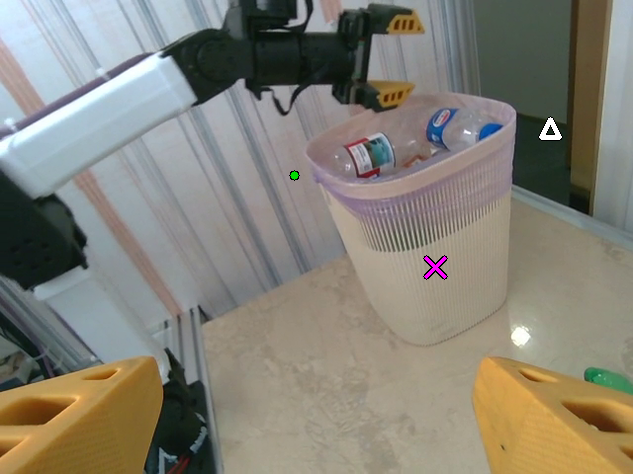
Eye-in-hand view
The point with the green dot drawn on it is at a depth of 813 mm.
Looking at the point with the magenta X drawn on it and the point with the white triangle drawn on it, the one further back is the point with the white triangle drawn on it.
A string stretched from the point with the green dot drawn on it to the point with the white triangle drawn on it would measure 2472 mm.
